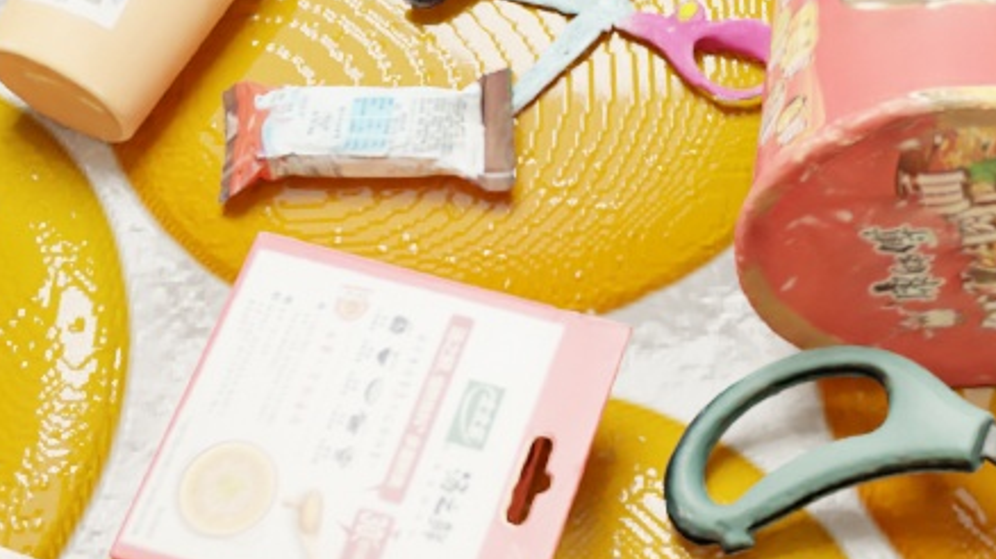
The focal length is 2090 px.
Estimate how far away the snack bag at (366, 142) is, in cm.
71.1
